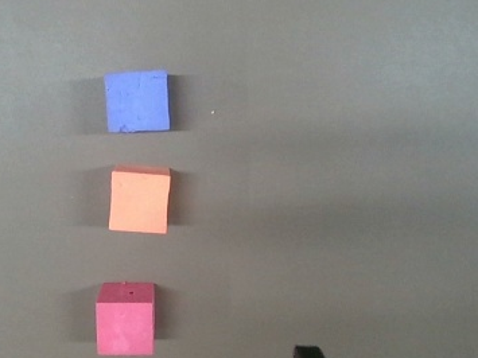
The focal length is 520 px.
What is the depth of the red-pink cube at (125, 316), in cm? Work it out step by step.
Real size ~ 7.7 cm
Edges: (125, 283), (125, 354)
Apparent size = 354 - 283 = 71 px
Distance = focal length * real size / apparent size = 520 * 7.7 / 71 = 56.4 cm
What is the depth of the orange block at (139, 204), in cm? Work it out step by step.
Real size ~ 6.6 cm
Edges: (138, 232), (141, 168)
Apparent size = sqrt((141 - 138)**2 + (232 - 168)**2) = 64 px
Distance = focal length * real size / apparent size = 520 * 6.6 / 64 = 53.6 cm
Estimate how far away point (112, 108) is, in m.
0.521
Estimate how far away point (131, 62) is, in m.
0.571
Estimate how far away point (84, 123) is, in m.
0.580
